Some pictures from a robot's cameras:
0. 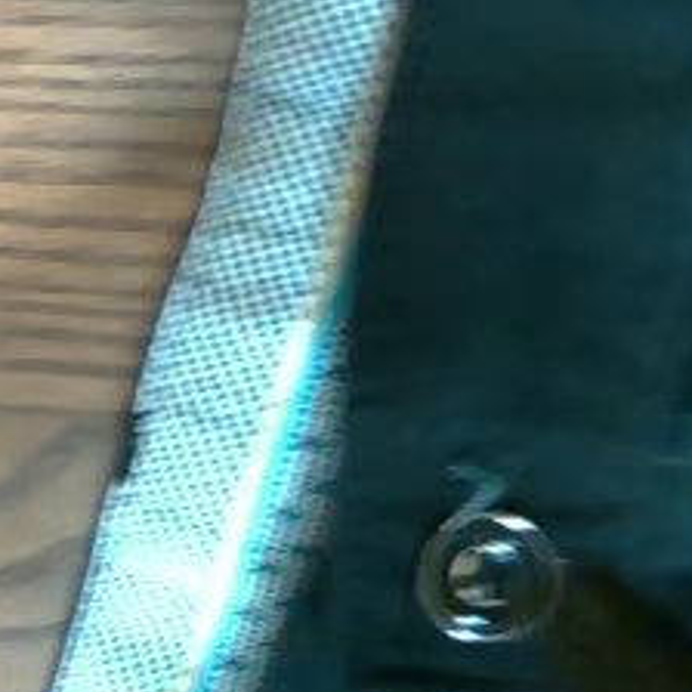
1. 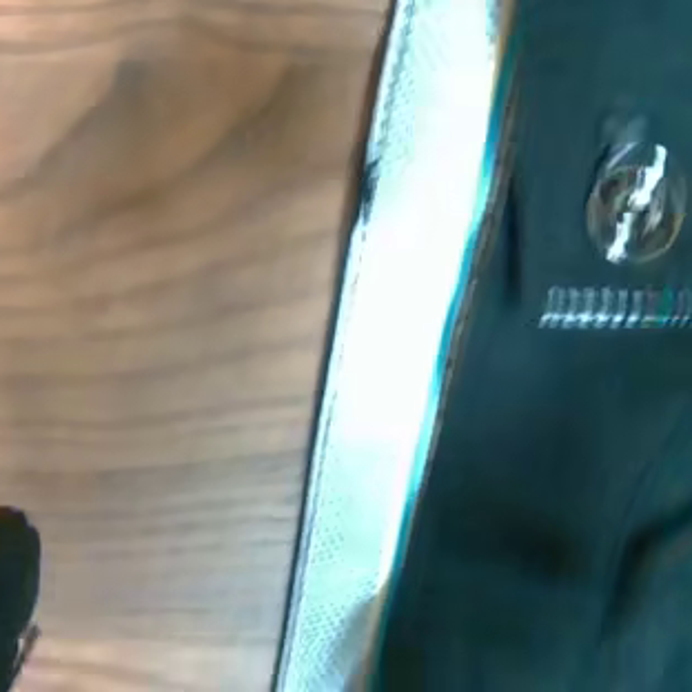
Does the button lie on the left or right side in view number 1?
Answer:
right
